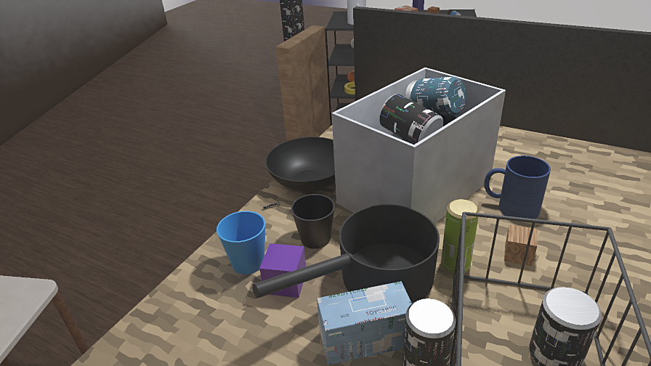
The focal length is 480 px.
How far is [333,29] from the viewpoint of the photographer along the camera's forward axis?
2224 mm

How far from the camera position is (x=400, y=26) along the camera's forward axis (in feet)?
4.249

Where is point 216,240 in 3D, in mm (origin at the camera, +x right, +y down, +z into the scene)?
(-223, 118, 980)

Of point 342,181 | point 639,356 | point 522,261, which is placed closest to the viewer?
point 639,356

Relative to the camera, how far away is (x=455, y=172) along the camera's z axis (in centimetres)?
96.0

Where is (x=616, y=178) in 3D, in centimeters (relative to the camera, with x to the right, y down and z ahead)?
(65.3, -1.1, 108.0)

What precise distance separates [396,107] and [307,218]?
0.282m

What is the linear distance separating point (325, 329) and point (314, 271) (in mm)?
97

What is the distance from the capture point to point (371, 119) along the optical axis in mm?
1025

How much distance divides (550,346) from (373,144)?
0.431 metres

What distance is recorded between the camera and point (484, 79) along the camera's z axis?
1.260m

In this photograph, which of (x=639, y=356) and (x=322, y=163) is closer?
(x=639, y=356)

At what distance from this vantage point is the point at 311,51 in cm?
273.8

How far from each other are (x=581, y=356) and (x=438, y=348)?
21.2cm

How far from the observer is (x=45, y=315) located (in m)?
2.019

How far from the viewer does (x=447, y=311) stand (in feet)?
2.125

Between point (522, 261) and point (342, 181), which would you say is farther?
point (342, 181)

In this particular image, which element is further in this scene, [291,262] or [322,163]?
[322,163]

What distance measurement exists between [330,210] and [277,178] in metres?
0.166

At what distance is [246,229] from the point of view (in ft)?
3.019

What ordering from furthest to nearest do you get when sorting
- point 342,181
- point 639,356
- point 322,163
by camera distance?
point 322,163, point 342,181, point 639,356

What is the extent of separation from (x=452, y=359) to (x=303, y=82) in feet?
7.295

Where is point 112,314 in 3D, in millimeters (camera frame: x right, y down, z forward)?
(-884, 549, 2002)
